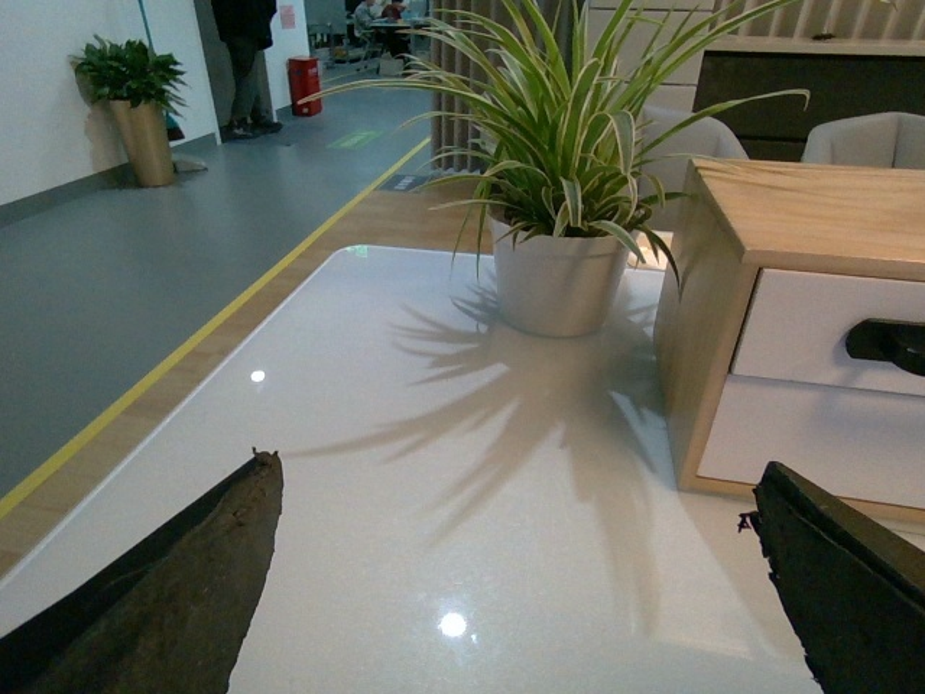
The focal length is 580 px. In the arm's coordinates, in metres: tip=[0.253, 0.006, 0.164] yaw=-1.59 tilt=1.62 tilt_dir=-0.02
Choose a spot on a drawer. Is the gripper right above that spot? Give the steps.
Drawer: at (810, 330)
Spot straight below the gripper: below the image
Error right in the image ≈ 0.219 m
Error up in the image ≈ 0.258 m
Image right, in the arm's axes = (cos(yaw), sin(yaw)) = (cos(-1.59), sin(-1.59)) = (-0.019, -1.000)
Image up, in the arm's axes = (-sin(yaw), cos(yaw)) = (1.000, -0.019)
Move = error right × image right + error up × image up = 0.219 × (-0.019, -1.000) + 0.258 × (1.000, -0.019) = (0.254, -0.224) m
Goal = tip + move = (0.253, 0.006) + (0.254, -0.224) = (0.507, -0.218) m
Distance to move = √(0.254² + (-0.224)²) = 0.339 m
Lined up (within 0.02 m)? 0.339 ≥ 0.02, so no
